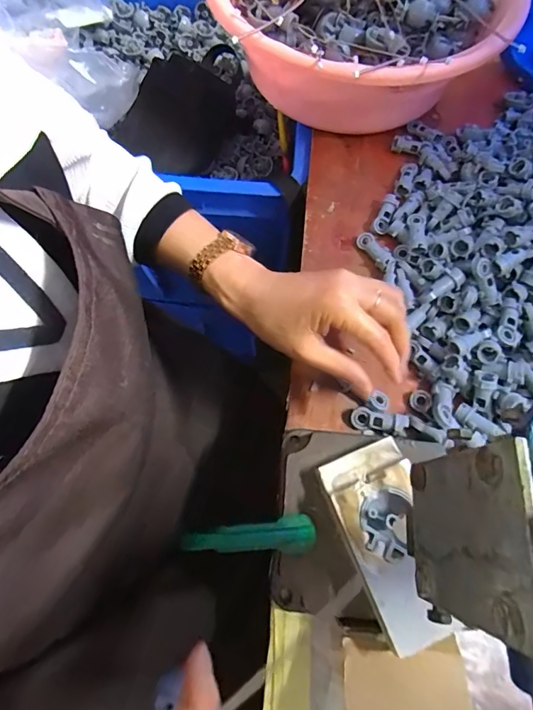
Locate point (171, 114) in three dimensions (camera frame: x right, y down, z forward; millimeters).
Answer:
(-134, -340, 555)

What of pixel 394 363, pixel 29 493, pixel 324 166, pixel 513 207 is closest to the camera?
pixel 29 493

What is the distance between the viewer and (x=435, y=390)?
359 millimetres

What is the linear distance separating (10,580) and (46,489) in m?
0.042

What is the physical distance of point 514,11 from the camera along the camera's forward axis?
39.1 cm

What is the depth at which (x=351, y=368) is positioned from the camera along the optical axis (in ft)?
1.022

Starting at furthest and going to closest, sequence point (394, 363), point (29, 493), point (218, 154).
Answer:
point (218, 154)
point (394, 363)
point (29, 493)

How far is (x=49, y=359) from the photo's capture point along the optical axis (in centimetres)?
21.3

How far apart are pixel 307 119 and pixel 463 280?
0.245 meters

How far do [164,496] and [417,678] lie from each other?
0.219 meters

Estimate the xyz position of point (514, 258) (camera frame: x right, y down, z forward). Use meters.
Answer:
(0.218, -0.087, 0.366)

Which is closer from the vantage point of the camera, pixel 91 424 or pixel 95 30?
pixel 91 424

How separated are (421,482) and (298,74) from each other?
35.7 cm

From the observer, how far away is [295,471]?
1.062 ft

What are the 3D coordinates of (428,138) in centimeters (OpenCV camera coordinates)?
(18.3, -24.7, 44.8)

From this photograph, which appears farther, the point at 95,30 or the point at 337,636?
the point at 95,30

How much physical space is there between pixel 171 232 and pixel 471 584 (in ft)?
0.950

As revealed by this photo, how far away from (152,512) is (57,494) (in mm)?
178

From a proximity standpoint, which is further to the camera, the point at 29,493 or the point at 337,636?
the point at 337,636

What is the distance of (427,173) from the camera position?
434 millimetres

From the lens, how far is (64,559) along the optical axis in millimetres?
248

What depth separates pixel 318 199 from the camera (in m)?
0.435

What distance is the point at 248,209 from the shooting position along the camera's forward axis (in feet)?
1.528
